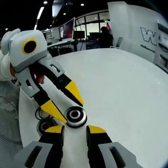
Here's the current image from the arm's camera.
From the camera's point of view, how much farther is the spot at (108, 51) than the spot at (132, 95)?
(A) 177 millimeters (B) 351 millimeters (C) 249 millimeters (D) 495 millimeters
Answer: (D)
Need depth of the wheel at (75, 116) from the camera.
(A) 125 millimeters (B) 229 millimeters (C) 68 millimeters
Answer: (A)
How distant is the spot at (92, 97) from the wheel at (75, 116)?
(A) 39 millimeters (B) 20 millimeters (C) 78 millimeters
Answer: (C)
The spot at (108, 118) or the spot at (92, 97), farther from camera?
(A) the spot at (92, 97) (B) the spot at (108, 118)
Answer: (A)
Estimate the distance from the camera to the spot at (98, 114).
(A) 299 millimeters (B) 602 millimeters (C) 149 millimeters (D) 74 millimeters
Answer: (C)
Please tell me the depth of the spot at (135, 112) as seen from the camera.
(A) 57 millimeters (B) 144 millimeters (C) 36 millimeters (D) 91 millimeters
Answer: (B)
What depth does the camera see the spot at (33, 116) at?
(A) 64 millimeters (B) 135 millimeters
Answer: (B)
I need the actual distance from the spot at (108, 118) to the spot at (108, 51), not the on-screen one.
(A) 710 millimeters (B) 1030 millimeters (C) 490 millimeters (D) 338 millimeters
Answer: (A)
